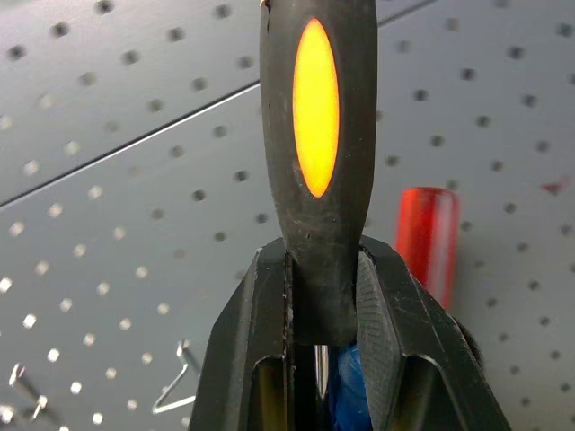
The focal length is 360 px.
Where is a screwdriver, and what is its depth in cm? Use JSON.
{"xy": [320, 134], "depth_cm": 7.2}
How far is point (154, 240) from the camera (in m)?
0.205
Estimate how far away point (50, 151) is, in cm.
19.3
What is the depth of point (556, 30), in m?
0.185
